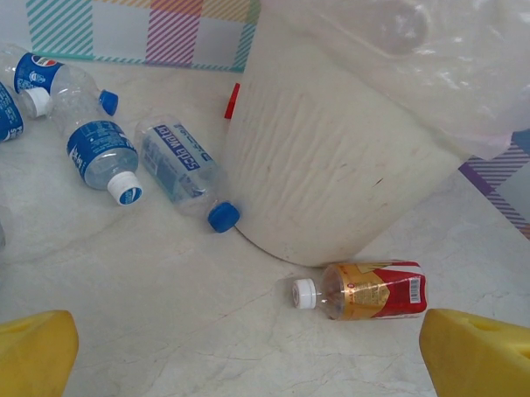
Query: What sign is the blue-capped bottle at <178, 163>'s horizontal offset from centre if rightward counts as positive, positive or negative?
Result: negative
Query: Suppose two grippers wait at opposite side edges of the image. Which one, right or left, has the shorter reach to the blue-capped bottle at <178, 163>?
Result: left
